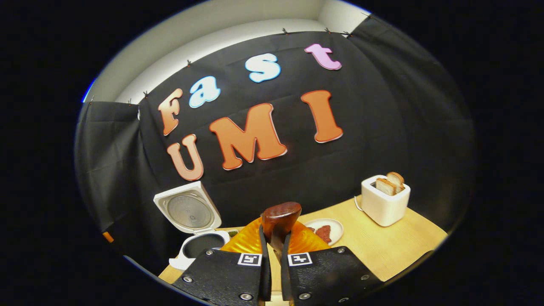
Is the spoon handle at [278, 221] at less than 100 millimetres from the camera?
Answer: Yes
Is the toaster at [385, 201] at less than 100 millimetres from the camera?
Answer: No
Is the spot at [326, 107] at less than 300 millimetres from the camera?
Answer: No
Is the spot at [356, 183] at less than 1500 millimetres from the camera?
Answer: Yes
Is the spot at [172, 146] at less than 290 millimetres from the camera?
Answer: No
